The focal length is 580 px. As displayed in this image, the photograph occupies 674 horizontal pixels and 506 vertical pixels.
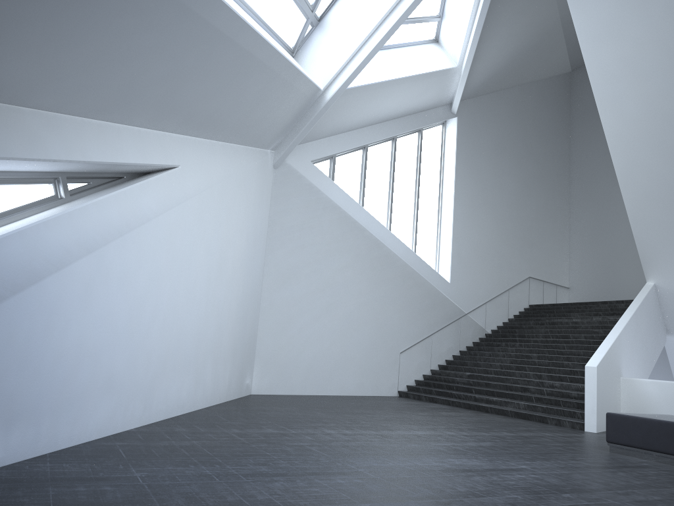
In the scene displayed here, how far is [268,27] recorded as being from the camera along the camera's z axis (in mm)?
10911

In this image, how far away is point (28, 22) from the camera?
448cm

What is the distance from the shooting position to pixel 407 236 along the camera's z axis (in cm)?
1910

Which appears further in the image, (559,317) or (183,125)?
(559,317)

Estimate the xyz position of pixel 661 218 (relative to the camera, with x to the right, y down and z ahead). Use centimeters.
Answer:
(788, -84, 1417)

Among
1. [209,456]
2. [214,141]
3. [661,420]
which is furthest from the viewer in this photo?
[214,141]

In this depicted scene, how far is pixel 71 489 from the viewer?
4257mm

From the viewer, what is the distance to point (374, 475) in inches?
221

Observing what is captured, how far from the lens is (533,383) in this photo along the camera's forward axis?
1463 cm

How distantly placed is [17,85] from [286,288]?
10134 mm

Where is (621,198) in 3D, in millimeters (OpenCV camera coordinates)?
(11507, -2200, 23648)

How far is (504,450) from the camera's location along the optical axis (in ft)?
26.1

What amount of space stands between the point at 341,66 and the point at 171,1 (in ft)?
24.8

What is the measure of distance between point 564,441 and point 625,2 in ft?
26.3

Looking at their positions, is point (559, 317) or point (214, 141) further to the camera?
point (559, 317)

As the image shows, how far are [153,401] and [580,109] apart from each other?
79.5 ft

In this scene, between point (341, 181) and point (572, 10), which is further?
point (341, 181)

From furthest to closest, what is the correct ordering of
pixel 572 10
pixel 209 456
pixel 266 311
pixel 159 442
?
pixel 266 311 → pixel 572 10 → pixel 159 442 → pixel 209 456

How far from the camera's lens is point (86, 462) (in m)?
5.19

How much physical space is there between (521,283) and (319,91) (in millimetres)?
13052

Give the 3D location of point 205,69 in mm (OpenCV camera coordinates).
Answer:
(-1713, -2392, 7616)

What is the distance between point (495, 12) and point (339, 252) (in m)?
7.67

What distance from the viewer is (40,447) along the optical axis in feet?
17.4
